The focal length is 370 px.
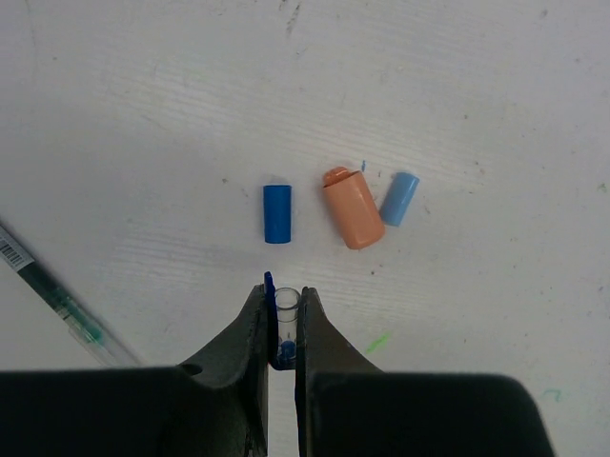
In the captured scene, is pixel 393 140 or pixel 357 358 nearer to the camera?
pixel 357 358

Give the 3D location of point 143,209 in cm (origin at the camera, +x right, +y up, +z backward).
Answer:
(-9.0, 1.2, -19.9)

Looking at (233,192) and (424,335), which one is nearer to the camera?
(233,192)

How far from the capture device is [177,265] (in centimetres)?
20.7

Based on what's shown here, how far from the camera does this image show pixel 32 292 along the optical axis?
199 mm

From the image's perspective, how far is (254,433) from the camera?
0.084 metres

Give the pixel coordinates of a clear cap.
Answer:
(284, 307)

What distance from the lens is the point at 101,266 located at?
7.93 inches

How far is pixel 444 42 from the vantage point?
20.4 cm

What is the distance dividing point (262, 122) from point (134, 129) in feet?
0.216

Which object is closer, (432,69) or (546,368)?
(432,69)

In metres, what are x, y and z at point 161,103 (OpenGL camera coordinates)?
(-0.077, 0.066, -0.190)

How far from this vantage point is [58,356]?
0.681 feet

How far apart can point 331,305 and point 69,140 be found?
0.168 metres

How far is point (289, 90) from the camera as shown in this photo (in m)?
0.198

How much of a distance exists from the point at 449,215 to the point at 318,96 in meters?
0.104

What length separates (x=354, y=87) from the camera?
0.664 feet

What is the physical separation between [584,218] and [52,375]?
0.287 meters
